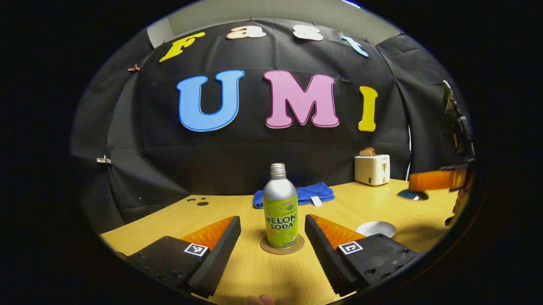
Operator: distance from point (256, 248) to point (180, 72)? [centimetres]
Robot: The Euclidean distance from point (256, 248) to point (180, 72) measures 88.3 centimetres.
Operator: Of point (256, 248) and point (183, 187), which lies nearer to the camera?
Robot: Comparing point (256, 248) and point (183, 187), the smaller distance from the camera belongs to point (256, 248).
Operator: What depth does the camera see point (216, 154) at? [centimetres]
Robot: The distance from the camera to point (216, 154) comes out to 54.2 centimetres.
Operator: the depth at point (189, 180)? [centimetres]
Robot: Point (189, 180) sits 55.0 centimetres from the camera.
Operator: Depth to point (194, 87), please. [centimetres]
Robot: Point (194, 87) appears at a camera distance of 48.2 centimetres.
